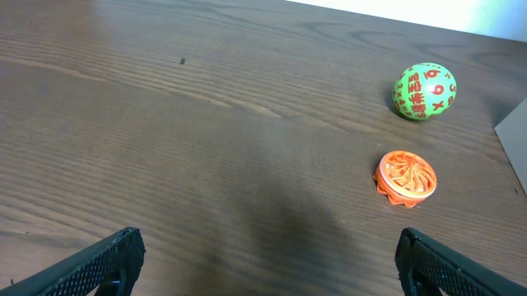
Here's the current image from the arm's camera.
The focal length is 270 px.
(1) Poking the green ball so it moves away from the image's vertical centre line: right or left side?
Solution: left
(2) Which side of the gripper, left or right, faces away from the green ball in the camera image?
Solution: left
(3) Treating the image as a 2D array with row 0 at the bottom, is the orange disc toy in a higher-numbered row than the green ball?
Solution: no
